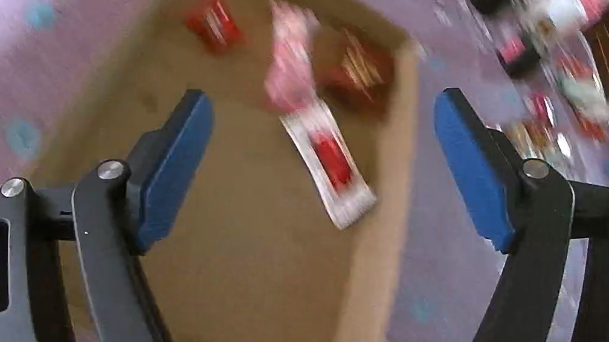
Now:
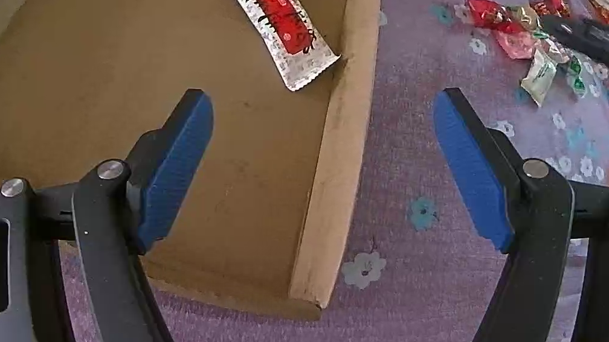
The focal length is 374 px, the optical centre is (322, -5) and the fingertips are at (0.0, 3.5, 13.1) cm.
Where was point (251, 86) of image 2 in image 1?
[301, 220]
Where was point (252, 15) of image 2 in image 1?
[305, 155]
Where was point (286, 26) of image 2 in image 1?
[336, 170]
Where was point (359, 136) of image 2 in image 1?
[391, 261]
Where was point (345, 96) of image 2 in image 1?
[380, 230]
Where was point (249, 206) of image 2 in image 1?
[298, 318]
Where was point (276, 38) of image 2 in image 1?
[325, 178]
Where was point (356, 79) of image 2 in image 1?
[389, 214]
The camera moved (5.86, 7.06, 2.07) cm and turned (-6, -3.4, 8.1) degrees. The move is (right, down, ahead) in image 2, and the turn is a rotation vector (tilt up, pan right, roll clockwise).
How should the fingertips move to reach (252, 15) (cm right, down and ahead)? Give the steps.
In image 1: (305, 155)
Lens distortion: small
With the camera's turn undone = (305, 155) rotated by (6, 3.4, -8.1) degrees = (347, 110)
Parallax in x = 347 - 252 = 95 px
Pixels from centre = 347 - 322 = 25 px
Depth = (focal length * move right - pixels from centre * move ahead) / parallax = (374 * 5.86 - 25 * 2.07) / 95 = (2191.64 - 51.75) / 95 = 2139.89 / 95 = 22.5 cm
Right of the camera = (x - centre x) * depth / focal length = (252 - 322) * 22.5 / 374 = -4.2 cm
Down from the camera = (y - centre y) * depth / focal length = (15 - (-5)) * 22.5 / 374 = 1.2 cm
From the fingertips = (right, down, depth) - fingertips = (-4.2, 1.2, 22.5) - (0.0, 3.5, 13.1) = (-4.2, -2.3, 9.4) cm
Between the fingers? no
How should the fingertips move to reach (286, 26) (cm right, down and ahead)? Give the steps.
In image 1: (336, 170)
Lens distortion: too large to triangulate
Estimated depth ~ 21.9 cm
Right of the camera = (x - centre x) * depth / focal length = (286 - 322) * 21.9 / 374 = -2.1 cm
Down from the camera = (y - centre y) * depth / focal length = (26 - (-5)) * 21.9 / 374 = 1.8 cm
From the fingertips = (right, down, depth) - fingertips = (-2.1, 1.8, 21.9) - (0.0, 3.5, 13.1) = (-2.1, -1.7, 8.8) cm
Between the fingers? no
